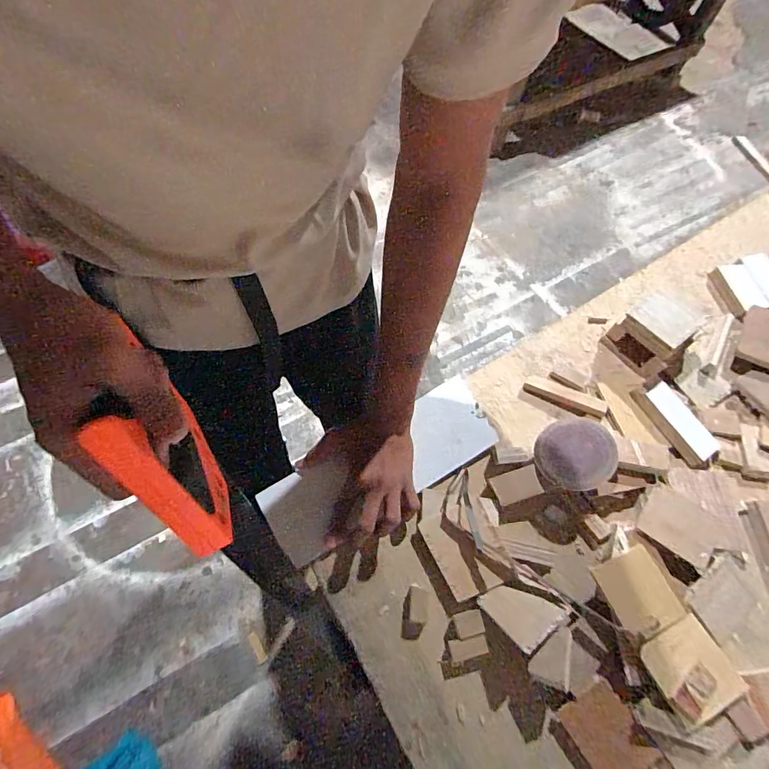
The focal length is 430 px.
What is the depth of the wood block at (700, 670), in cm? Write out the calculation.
Endpoints: (664, 629), (722, 713)
Real size: about 9.7 cm
Apparent size = sqrt((722 - 664)^2 + (713 - 629)^2) = 102 px
Depth = focal length * real size / apparent size = 430 * 9.7 / 102 = 40.9 cm
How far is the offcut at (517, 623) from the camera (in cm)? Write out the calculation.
Endpoints: (490, 589), (542, 644)
Real size: about 7.6 cm
Apparent size = sqrt((542 - 490)^2 + (644 - 589)^2) = 76 px
Depth = focal length * real size / apparent size = 430 * 7.6 / 76 = 43.0 cm
